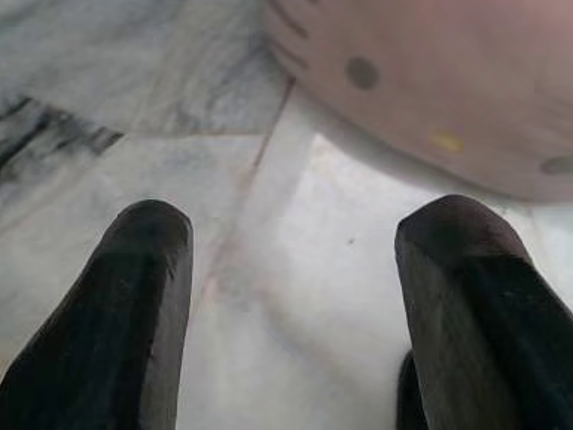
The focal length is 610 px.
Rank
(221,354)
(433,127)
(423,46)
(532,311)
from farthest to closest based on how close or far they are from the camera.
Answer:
(221,354), (433,127), (423,46), (532,311)

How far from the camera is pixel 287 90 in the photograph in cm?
66.0

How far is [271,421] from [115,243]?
593mm

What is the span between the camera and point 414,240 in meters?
0.098

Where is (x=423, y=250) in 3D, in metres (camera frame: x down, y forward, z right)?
(0.005, 0.092, 0.020)

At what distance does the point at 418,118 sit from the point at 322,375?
0.933 feet

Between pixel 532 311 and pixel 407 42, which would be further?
pixel 407 42

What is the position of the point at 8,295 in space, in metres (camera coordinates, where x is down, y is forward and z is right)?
(0.086, 0.635, -0.299)

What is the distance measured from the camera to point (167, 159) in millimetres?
651

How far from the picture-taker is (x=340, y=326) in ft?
2.118

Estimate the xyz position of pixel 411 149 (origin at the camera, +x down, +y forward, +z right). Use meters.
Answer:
(-0.065, 0.601, 0.122)

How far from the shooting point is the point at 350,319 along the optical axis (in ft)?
2.121

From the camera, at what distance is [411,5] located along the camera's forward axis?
0.441 metres

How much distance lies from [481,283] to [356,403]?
0.599 meters

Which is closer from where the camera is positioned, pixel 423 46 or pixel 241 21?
pixel 423 46

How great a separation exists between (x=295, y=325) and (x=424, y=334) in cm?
55.9

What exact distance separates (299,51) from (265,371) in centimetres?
32.8

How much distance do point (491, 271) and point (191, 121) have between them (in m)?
0.604

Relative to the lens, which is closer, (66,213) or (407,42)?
(407,42)

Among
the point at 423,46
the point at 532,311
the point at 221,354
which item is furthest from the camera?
the point at 221,354

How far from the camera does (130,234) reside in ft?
0.274

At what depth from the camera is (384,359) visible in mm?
645

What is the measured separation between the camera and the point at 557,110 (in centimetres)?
46.9
